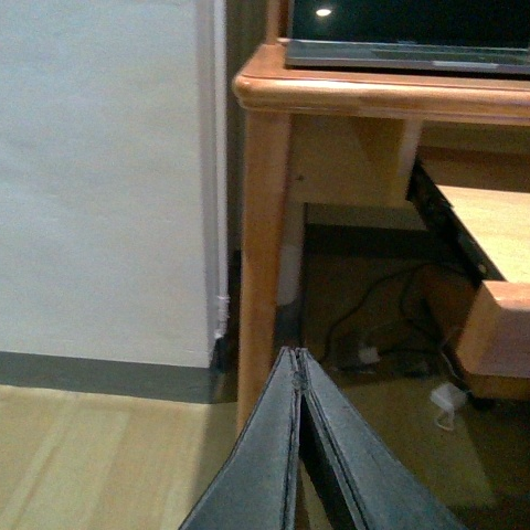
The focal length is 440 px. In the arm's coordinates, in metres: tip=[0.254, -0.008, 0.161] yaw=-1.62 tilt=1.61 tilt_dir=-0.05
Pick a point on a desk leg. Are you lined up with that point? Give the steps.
Desk leg: at (266, 127)
Where the gripper would land if lowered vertically: (275, 526)
Gap right in the image ≈ 0.003 m
Gap up in the image ≈ 0.306 m
Image right, in the arm's axes = (cos(yaw), sin(yaw)) = (cos(-1.62), sin(-1.62)) = (-0.049, -0.999)
Image up, in the arm's axes = (-sin(yaw), cos(yaw)) = (0.999, -0.049)
Move = gap right × image right + gap up × image up = 0.003 × (-0.049, -0.999) + 0.306 × (0.999, -0.049) = (0.306, -0.018) m
Goal = tip + move = (0.254, -0.008) + (0.306, -0.018) = (0.560, -0.026) m
Distance to move = √(0.306² + (-0.018)²) = 0.307 m
Lined up (within 0.02 m)? 0.307 ≥ 0.02, so no
